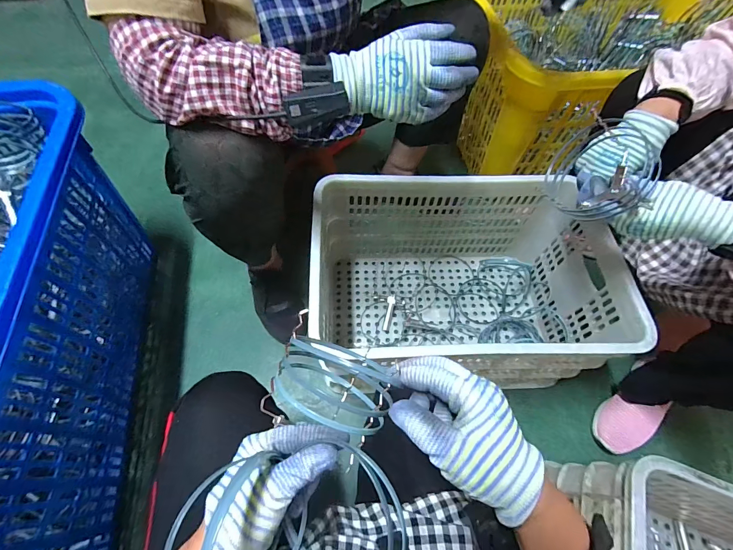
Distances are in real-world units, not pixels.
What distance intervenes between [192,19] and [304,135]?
0.871 ft

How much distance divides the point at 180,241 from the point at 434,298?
2.149ft

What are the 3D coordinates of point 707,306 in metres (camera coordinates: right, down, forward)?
(0.498, 0.045, 0.504)

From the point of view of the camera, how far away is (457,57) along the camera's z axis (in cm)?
37.8

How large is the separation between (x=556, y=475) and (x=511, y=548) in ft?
1.354

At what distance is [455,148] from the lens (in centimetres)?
105.3

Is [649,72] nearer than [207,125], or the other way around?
[207,125]

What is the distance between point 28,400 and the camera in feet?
1.432

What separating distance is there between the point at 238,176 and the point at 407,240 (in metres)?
0.472

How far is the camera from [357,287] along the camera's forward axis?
0.842 metres

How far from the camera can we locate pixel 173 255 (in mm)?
860

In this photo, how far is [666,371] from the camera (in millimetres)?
639

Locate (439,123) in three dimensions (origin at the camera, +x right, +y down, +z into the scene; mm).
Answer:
(158, -328, 745)

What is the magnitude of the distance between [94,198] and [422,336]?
0.695 meters

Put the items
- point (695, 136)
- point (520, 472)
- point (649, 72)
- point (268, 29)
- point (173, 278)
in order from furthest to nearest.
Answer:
point (173, 278) → point (695, 136) → point (649, 72) → point (268, 29) → point (520, 472)

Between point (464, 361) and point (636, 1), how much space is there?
125.8 cm

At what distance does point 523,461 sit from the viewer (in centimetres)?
25.0

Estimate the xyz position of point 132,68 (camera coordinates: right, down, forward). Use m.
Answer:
(-0.247, -0.218, 0.365)

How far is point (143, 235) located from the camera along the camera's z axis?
80.9cm

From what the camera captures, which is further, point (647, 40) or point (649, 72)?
point (647, 40)

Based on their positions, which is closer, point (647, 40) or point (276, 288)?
point (276, 288)

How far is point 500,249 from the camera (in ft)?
2.867

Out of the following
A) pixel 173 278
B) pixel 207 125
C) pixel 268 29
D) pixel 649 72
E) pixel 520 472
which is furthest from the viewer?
pixel 173 278
